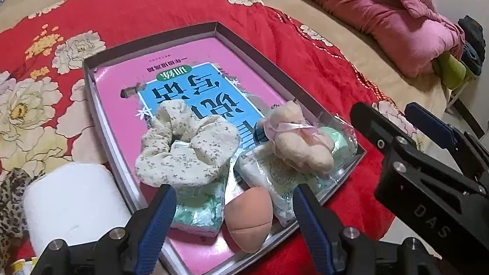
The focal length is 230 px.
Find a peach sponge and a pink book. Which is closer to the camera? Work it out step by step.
Peach sponge: pixel (249, 218), depth ≈ 15.6 cm
Pink book: pixel (180, 89), depth ≈ 27.5 cm
Comparison: 15.6 < 27.5
Closer to the camera: peach sponge
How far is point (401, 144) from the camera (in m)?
0.093
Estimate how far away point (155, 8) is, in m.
0.420
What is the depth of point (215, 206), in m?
0.171
